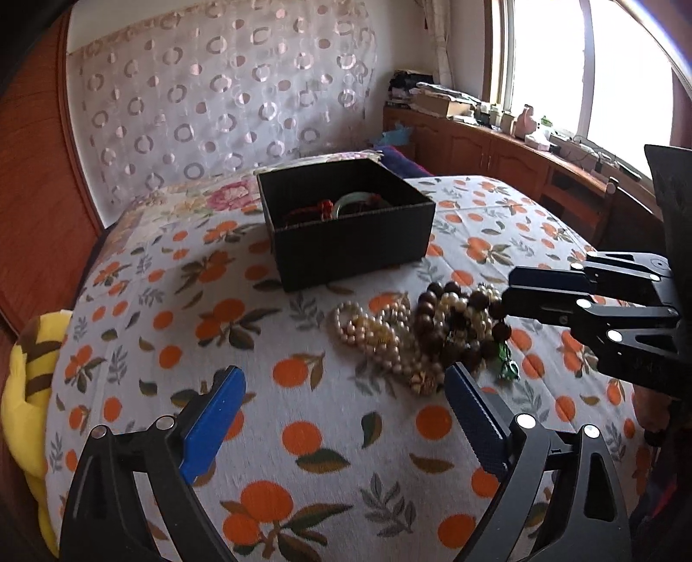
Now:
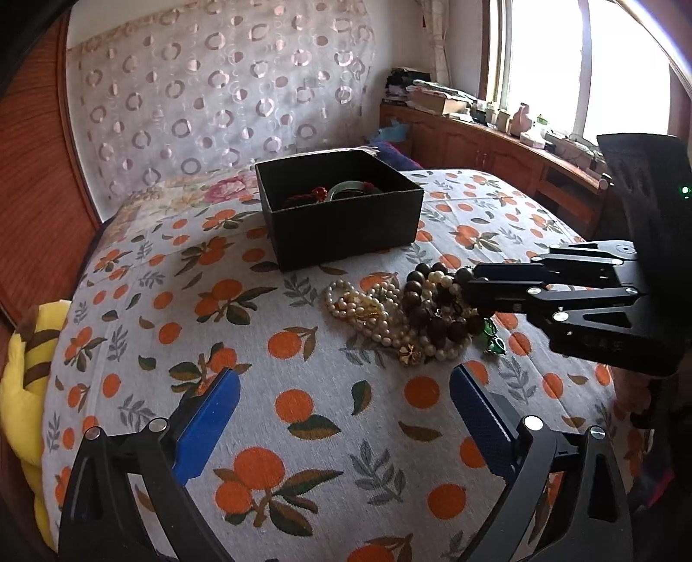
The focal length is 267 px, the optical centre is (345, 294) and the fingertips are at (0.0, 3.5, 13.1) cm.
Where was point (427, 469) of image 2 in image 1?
[437, 501]
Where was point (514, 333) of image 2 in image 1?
[527, 355]
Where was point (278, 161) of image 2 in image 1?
[280, 171]
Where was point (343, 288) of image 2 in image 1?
[351, 310]
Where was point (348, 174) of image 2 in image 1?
[354, 184]
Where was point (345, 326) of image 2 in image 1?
[354, 352]
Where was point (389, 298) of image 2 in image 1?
[400, 321]
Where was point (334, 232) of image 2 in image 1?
[341, 250]
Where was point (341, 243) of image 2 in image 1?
[349, 261]
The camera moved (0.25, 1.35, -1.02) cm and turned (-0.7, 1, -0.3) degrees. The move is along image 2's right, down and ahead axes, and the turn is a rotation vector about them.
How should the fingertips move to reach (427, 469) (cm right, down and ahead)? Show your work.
In image 1: (437, 501)
Lens distortion: too large to triangulate
Depth by eye ≈ 11.1 cm
Right of the camera ≈ 4.2 cm
Down from the camera ≈ 9.0 cm
From the fingertips = (right, down, depth) − fingertips = (4.2, 9.0, 11.1) − (0.0, 3.5, 13.1) = (4.2, 5.5, -2.0) cm
Between the fingers? no
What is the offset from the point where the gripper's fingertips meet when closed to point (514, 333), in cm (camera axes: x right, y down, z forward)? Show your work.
In image 1: (527, 355)
Lens distortion: too large to triangulate
Depth by eye ≈ 17.0 cm
Right of the camera ≈ 12.7 cm
Down from the camera ≈ 2.9 cm
From the fingertips = (right, down, depth) − fingertips = (12.7, 2.9, 17.0) − (0.0, 3.5, 13.1) = (12.7, -0.6, 3.9) cm
Between the fingers? no
